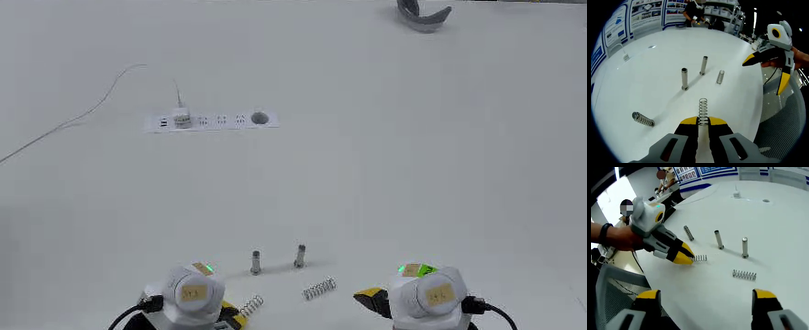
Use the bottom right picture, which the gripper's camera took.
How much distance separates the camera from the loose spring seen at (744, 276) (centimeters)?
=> I'd say 18.8cm.
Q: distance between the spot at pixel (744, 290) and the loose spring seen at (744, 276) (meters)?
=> About 0.034m, straight-line.
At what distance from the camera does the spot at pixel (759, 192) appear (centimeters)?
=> Approximately 46.1cm.
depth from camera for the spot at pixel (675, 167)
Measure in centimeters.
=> 250.4cm.
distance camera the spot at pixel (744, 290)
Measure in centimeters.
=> Depth: 16.8cm.
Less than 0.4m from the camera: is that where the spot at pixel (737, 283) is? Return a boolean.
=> True
